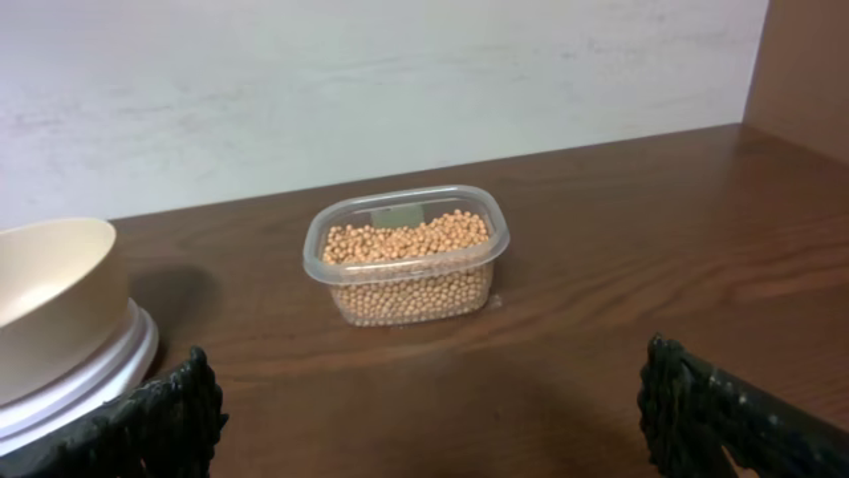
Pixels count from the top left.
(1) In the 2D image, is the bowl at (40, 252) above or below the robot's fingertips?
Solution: above
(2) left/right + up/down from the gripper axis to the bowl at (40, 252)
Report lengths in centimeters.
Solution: left: 31.8 centimeters, down: 8.8 centimeters
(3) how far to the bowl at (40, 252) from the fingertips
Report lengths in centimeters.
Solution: about 41.0 centimeters
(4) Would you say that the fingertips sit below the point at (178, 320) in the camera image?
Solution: yes
